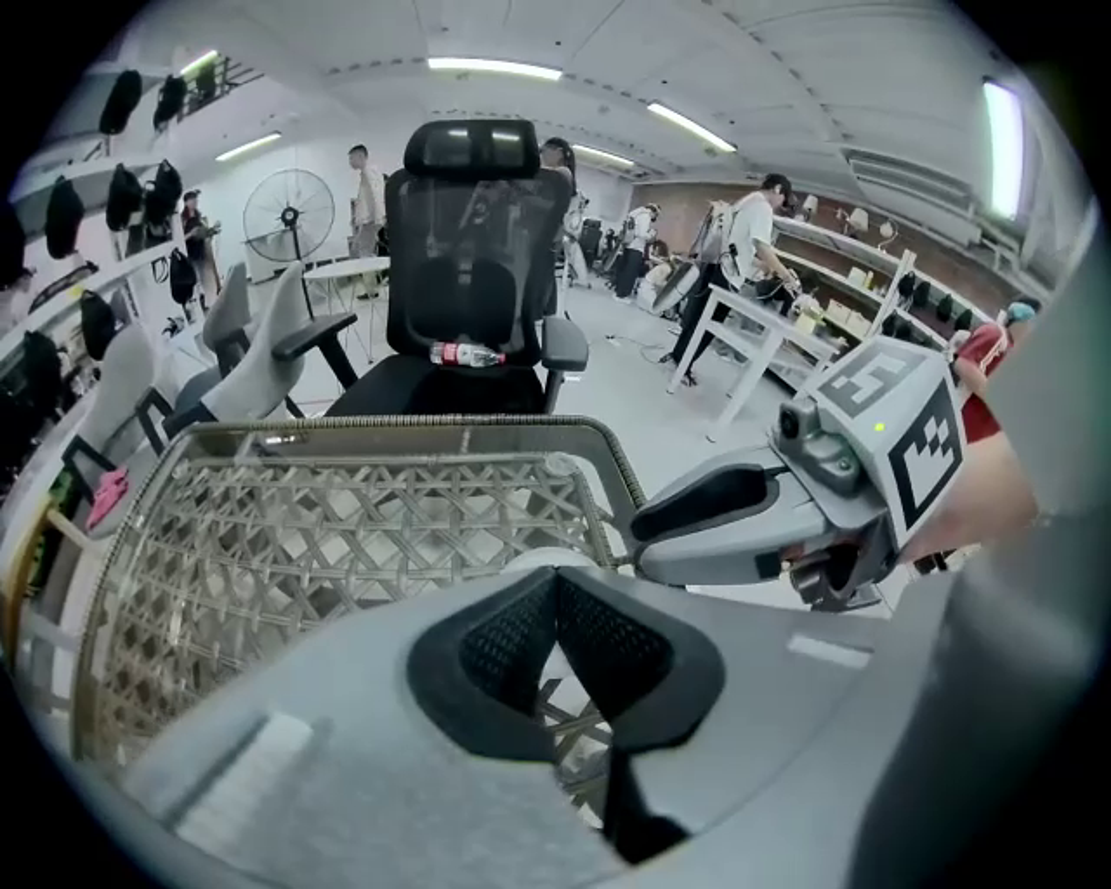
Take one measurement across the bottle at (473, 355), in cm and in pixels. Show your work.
True span ≈ 23.1 cm
Opposite edges: (429, 355), (504, 355)
Apparent span = 504 − 429 = 75 px
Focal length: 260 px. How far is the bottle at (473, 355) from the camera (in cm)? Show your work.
Depth = focal length × true span / apparent span = 260 × 23.1 / 75 = 80.1 cm
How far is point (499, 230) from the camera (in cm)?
58.6
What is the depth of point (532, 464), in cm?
27.3
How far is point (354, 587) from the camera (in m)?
0.16
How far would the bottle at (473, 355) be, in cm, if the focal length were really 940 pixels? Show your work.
Depth = focal length × true span / apparent span = 940 × 23.1 / 75 = 289.5 cm
